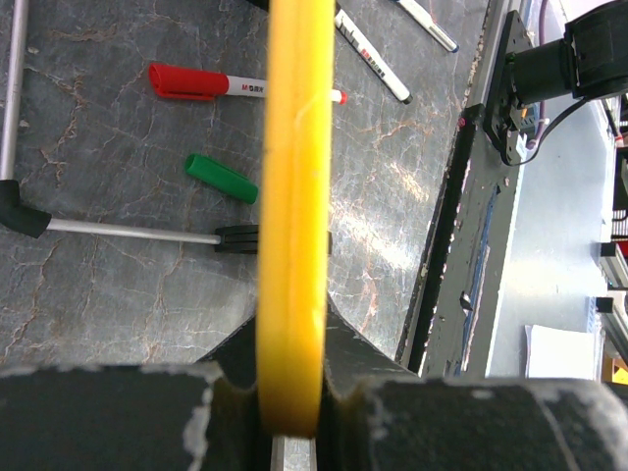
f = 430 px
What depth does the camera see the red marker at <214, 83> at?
About 22.3 centimetres
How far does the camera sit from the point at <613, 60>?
About 42.5 centimetres
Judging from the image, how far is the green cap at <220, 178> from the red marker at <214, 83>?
About 5.0 centimetres
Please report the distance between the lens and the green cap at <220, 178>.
About 22.4 centimetres
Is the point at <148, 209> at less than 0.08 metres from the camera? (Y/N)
N
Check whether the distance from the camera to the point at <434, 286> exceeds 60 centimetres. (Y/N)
N
